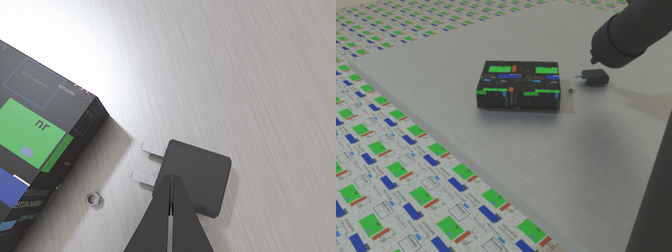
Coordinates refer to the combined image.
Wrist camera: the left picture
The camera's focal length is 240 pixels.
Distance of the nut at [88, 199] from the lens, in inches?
6.8 in from the camera.
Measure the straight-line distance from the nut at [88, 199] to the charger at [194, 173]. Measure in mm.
About 80 mm.
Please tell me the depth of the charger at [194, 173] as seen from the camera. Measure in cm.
Close to 16.4 cm.
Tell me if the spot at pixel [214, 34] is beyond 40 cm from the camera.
No.
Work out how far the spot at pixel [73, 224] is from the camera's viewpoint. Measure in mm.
It's about 172 mm away.
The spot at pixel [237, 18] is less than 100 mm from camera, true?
No.
